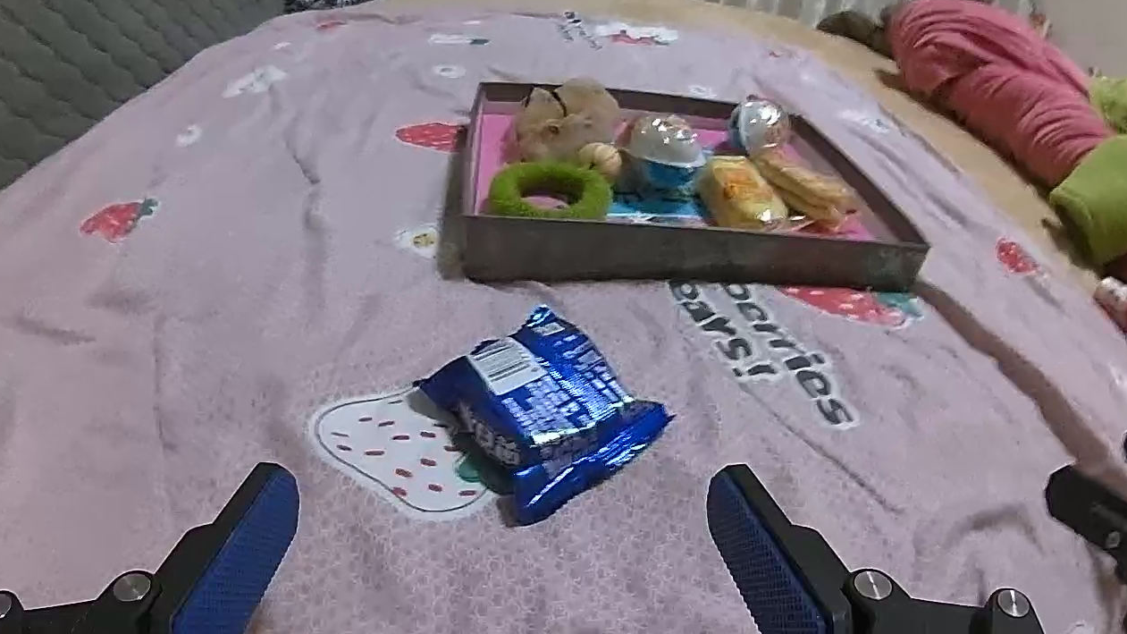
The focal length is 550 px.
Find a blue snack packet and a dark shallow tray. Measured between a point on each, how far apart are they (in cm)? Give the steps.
Blue snack packet: at (539, 396), depth ≈ 18.8 cm
Dark shallow tray: at (499, 247), depth ≈ 28.4 cm
Gap across the image ≈ 6.5 cm
Depth gap = 28.4 - 18.8 = 9.6 cm
Total distance = √(gap across the image² + depth gap²) = √(6.5² + 9.6²) = 11.6 cm
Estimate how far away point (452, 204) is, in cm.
34.6
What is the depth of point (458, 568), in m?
0.157
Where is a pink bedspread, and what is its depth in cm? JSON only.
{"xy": [215, 287], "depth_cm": 25.5}
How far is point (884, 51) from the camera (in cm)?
126.3
